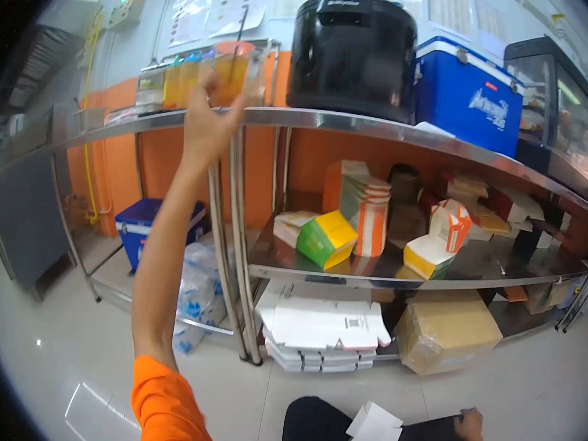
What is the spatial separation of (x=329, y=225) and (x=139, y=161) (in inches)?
55.18

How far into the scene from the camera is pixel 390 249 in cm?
91.7

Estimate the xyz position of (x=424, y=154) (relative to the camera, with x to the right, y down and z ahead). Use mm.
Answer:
(563, -294, 831)

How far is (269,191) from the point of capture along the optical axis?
109.4 cm

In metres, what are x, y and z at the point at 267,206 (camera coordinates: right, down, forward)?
(-0.128, -0.065, 1.082)

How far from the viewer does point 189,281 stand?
0.758 metres

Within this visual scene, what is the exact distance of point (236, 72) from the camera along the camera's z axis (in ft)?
1.304

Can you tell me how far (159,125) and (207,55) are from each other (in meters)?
0.699

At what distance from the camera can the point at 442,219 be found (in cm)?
48.4

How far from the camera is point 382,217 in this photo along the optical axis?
1.920ft

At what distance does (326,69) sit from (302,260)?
1.720ft

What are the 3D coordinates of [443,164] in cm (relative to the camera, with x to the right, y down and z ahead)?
(63.8, -24.8, 79.1)

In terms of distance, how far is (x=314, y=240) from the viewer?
0.546 metres

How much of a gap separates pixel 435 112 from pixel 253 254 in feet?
2.502

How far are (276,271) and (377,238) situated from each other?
293mm

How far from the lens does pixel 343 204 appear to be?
641 mm

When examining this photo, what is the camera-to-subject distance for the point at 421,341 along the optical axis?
54.3 cm
